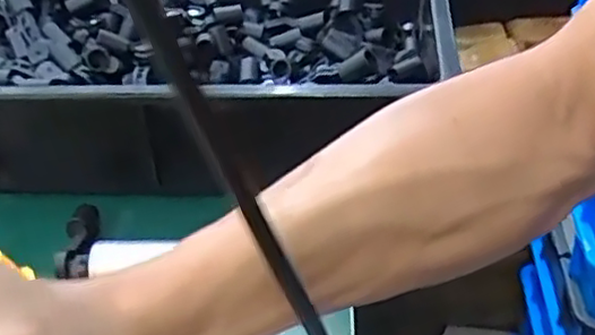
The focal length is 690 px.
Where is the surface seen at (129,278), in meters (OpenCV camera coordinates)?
(-0.049, 0.032, 0.197)

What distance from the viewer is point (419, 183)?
250 mm

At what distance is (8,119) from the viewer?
503mm

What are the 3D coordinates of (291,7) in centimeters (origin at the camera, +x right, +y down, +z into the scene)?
(-0.7, -14.2, 64.2)

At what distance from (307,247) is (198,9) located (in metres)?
0.48

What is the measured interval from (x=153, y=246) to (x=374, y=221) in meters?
0.21

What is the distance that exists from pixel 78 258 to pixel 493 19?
105.6 centimetres

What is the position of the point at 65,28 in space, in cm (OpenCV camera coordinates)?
(-18.4, -10.8, 55.6)

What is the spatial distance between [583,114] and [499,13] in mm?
1060

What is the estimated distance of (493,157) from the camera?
270 millimetres

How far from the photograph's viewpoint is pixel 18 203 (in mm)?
519

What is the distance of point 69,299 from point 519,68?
8.06 inches

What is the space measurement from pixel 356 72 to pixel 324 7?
0.535 feet

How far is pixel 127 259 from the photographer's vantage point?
41.5cm

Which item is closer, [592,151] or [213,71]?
[592,151]

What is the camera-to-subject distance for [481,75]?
0.30 m

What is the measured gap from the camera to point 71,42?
0.54m

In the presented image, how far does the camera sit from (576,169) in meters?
0.29

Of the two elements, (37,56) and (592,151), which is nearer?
(592,151)

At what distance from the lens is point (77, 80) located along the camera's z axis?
513mm
